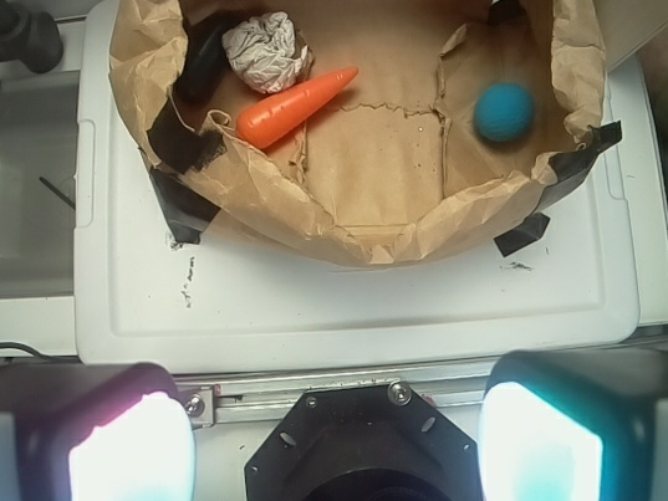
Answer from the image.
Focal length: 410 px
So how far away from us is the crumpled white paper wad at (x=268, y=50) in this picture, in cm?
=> That's 27.7cm.
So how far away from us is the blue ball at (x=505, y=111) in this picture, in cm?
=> That's 27.6cm.
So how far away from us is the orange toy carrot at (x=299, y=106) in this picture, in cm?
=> That's 28.6cm.
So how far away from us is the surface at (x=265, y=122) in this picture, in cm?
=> That's 28.5cm.
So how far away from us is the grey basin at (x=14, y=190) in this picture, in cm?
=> That's 31.0cm.
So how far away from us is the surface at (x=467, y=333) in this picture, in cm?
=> That's 29.5cm.
